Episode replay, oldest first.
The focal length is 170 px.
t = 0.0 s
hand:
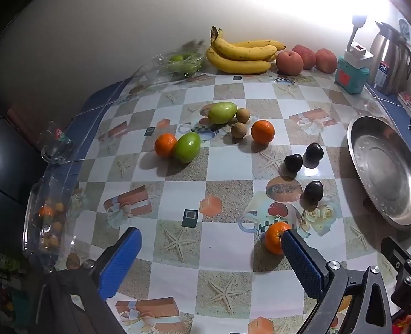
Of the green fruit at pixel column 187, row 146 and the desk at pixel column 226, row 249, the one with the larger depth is the green fruit.
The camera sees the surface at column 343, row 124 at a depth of 9.8 inches.
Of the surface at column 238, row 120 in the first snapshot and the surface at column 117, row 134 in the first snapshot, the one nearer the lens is the surface at column 238, row 120 in the first snapshot.
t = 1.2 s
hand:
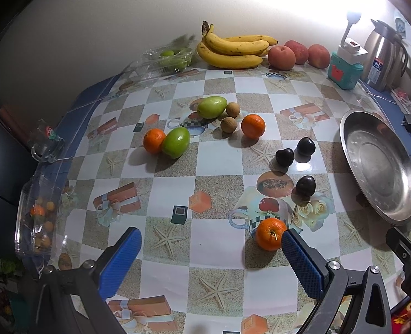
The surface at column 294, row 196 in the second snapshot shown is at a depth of 8.0 inches.
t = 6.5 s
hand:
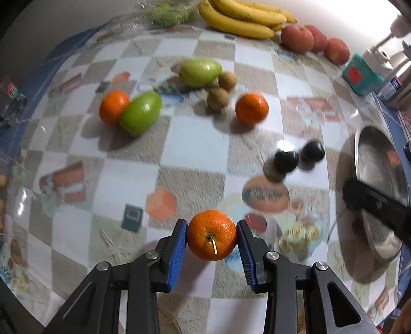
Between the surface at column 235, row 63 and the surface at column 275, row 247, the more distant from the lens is the surface at column 235, row 63.
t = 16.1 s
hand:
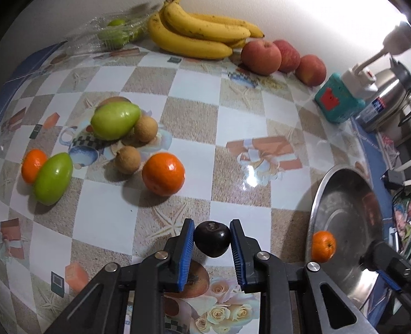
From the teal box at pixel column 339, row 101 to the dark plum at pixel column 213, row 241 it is 13.1 inches.
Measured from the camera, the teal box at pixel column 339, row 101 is 9.1 inches away.
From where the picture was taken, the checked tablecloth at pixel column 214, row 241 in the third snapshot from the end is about 7.6 inches away.
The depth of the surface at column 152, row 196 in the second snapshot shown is 9.4 inches.
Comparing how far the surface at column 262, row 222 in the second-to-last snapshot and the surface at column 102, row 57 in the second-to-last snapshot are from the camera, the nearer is the surface at column 262, row 222 in the second-to-last snapshot.
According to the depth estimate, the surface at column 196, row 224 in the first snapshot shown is 8.5 inches from the camera.
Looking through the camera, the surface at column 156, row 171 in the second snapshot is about 10.2 inches away.
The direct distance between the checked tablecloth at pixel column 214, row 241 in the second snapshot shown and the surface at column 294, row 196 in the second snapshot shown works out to 4.8 inches.
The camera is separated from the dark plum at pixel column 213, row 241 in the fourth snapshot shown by 4.2 inches.
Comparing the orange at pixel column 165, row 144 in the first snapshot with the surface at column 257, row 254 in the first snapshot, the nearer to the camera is the surface at column 257, row 254 in the first snapshot.
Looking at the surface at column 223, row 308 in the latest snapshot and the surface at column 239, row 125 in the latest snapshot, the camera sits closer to the surface at column 223, row 308 in the latest snapshot.
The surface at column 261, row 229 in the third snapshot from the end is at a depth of 6.6 inches.
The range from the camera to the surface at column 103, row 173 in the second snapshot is 11.0 inches.
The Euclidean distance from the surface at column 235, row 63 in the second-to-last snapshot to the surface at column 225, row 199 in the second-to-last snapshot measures 8.2 inches.
